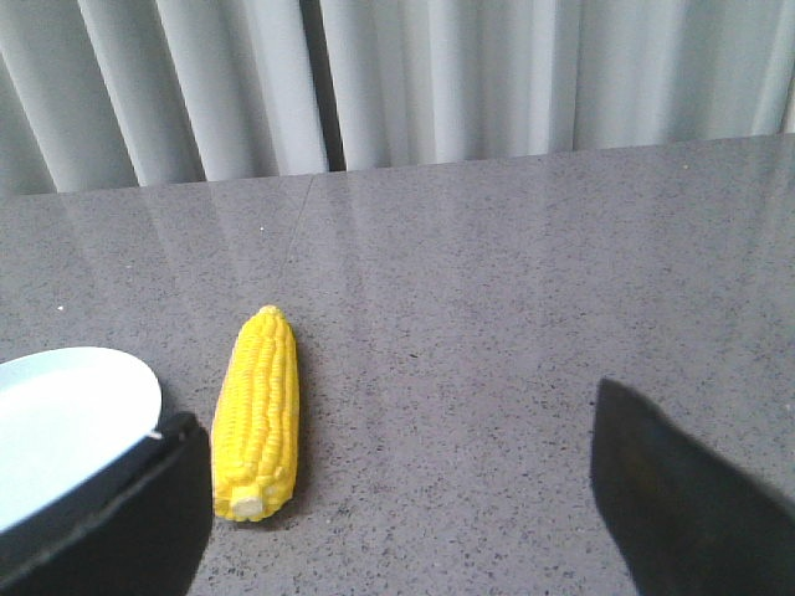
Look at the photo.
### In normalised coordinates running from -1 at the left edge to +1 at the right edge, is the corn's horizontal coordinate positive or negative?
negative

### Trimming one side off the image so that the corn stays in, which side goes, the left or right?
right

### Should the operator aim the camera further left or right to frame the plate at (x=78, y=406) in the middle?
left

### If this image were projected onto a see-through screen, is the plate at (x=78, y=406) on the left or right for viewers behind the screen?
right

